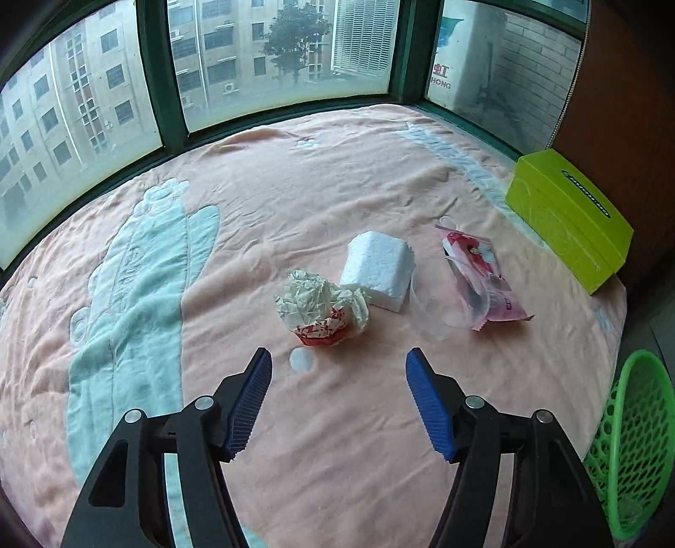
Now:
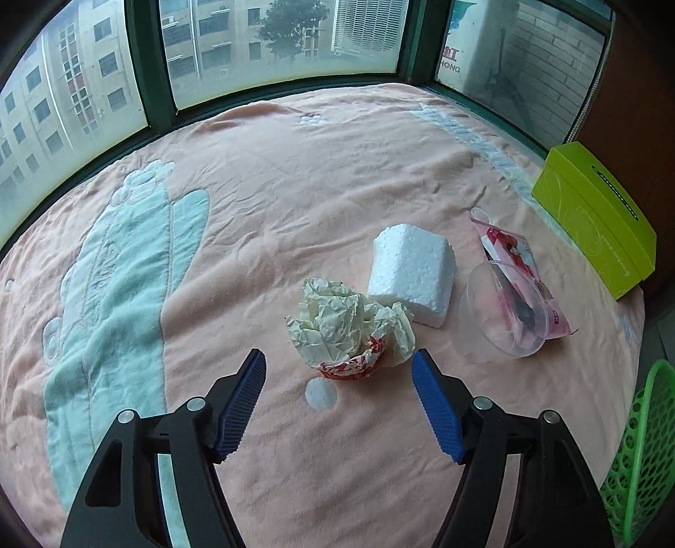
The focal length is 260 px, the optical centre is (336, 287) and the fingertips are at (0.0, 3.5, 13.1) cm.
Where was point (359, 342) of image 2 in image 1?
[325, 312]
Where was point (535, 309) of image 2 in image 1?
[483, 296]
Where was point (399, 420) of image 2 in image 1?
[363, 382]
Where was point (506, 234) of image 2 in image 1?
[468, 237]
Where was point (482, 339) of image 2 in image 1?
[439, 322]
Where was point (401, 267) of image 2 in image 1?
[365, 263]
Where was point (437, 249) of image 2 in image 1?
[396, 249]
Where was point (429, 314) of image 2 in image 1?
[388, 299]
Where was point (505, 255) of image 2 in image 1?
[460, 253]
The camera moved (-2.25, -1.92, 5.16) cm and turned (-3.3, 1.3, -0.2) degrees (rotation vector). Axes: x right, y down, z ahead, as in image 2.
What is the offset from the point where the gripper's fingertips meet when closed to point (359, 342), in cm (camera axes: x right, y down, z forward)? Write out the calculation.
In image 1: (325, 312)
Lens distortion: small
With the camera's turn undone = (325, 312) rotated by (3.3, -1.3, 0.2) degrees = (319, 297)
Shift in y = 297 - 342 = -45 px
Pixels from centre = 297 - 287 = 10 px
Depth = (focal length × move down - pixels from centre × move ahead) / shift = (260 × (-1.92) - 10 × 5.16) / (-45) = (-499.2 - 51.6) / (-45) = -550.8 / (-45) = 12.2 cm
Right of the camera = (x - centre x) × depth / focal length = (359 - 336) × 12.2 / 260 = 1.1 cm
Down from the camera = (y - centre y) × depth / focal length = (342 - 287) × 12.2 / 260 = 2.6 cm
Offset = (right, down, depth) - fingertips = (1.1, 2.6, 12.2) - (0.0, 3.5, 13.1) = (1.1, -0.9, -0.9) cm
Between the fingers? maybe
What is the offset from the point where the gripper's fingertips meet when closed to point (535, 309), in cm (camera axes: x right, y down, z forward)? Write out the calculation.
In image 1: (483, 296)
Lens distortion: too large to triangulate
Estimated depth ≈ 14.4 cm
Right of the camera ≈ 14.1 cm
Down from the camera ≈ 1.6 cm
Offset = (right, down, depth) - fingertips = (14.1, 1.6, 14.4) - (0.0, 3.5, 13.1) = (14.1, -1.9, 1.3) cm
Between the fingers? no
